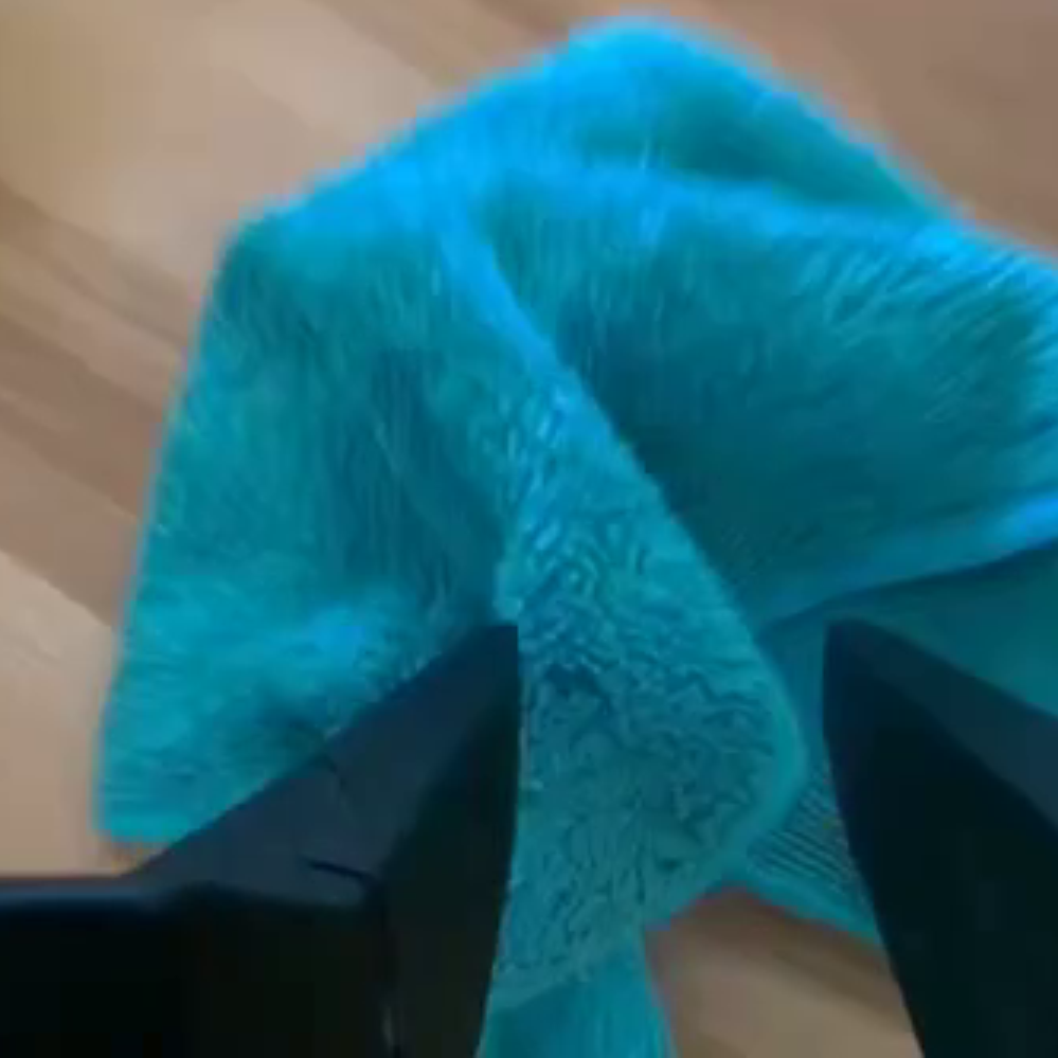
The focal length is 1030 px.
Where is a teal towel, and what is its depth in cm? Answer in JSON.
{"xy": [760, 459], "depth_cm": 12.1}
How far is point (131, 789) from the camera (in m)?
0.148
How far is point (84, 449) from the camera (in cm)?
17.1
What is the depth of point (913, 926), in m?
0.083
